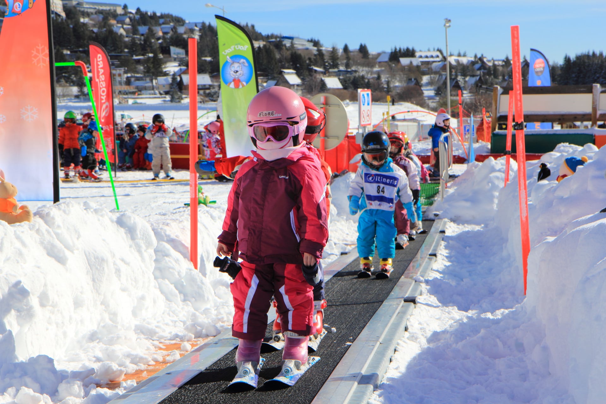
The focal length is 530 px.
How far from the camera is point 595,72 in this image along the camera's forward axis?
252 feet

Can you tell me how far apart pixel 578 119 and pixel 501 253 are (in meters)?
13.5

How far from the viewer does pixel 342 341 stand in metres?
3.92

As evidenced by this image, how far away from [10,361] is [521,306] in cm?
364

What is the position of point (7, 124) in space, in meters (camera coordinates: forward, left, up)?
(5.12, 2.85, 0.75)

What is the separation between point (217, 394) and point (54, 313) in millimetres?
1390

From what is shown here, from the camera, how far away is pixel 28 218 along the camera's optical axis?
4059 millimetres

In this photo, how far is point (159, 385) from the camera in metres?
3.14

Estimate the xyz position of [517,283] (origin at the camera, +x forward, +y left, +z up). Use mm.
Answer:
(5156, -2076, -794)

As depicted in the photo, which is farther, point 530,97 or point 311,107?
point 530,97

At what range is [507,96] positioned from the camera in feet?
58.6

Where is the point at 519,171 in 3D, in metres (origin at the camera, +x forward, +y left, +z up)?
(4.50, -1.83, 0.26)

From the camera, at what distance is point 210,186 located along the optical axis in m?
13.2

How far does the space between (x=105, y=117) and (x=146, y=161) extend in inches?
245

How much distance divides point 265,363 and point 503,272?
10.4 ft

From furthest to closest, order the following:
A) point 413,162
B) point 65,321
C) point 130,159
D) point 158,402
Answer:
point 130,159 > point 413,162 > point 65,321 > point 158,402

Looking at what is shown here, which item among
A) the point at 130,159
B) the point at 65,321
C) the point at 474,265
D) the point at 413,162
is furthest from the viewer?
the point at 130,159

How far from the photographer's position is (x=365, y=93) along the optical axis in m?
12.6

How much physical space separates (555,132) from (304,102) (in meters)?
15.0

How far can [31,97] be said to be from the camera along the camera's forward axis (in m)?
5.18

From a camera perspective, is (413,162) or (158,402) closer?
(158,402)

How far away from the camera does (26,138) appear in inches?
204

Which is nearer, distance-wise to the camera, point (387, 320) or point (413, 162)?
point (387, 320)
